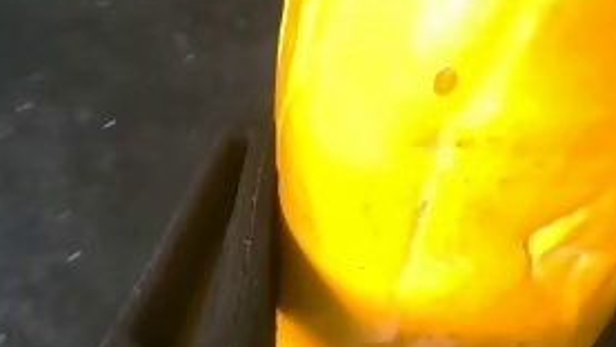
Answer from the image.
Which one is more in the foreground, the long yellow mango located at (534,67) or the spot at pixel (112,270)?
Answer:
It's the long yellow mango located at (534,67).
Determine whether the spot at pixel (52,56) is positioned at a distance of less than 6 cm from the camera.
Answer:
No
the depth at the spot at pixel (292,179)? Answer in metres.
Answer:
The depth is 0.108 m.
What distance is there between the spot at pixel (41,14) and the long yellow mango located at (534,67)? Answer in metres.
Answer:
Best guess: 0.101 m.
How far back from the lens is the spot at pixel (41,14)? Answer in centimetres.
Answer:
Somewhere near 14.4 cm.
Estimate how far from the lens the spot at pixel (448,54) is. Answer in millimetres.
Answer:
Looks like 85 mm.
